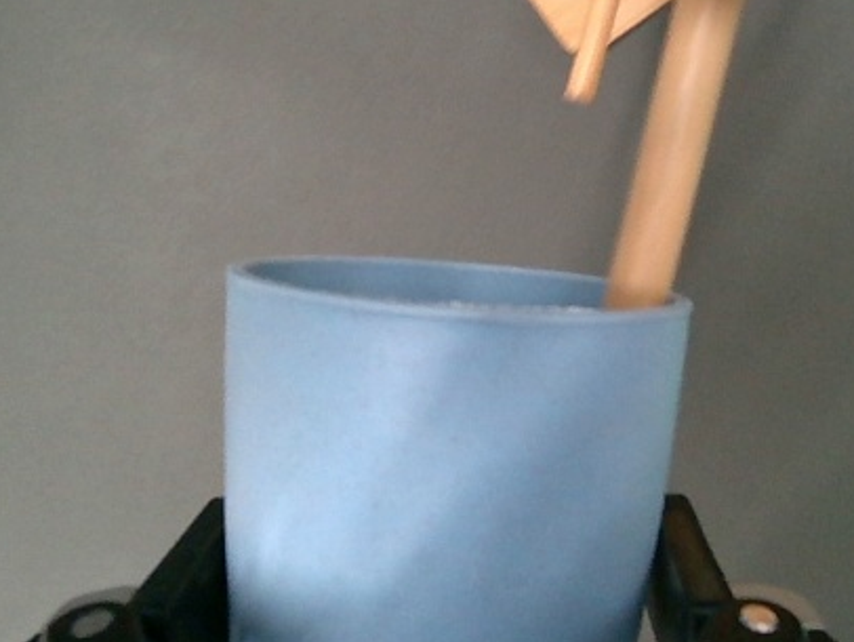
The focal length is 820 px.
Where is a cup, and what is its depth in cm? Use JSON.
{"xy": [449, 430], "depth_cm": 9.9}
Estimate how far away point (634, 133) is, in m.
0.456
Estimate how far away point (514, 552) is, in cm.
10.3
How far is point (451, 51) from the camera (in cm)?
44.4
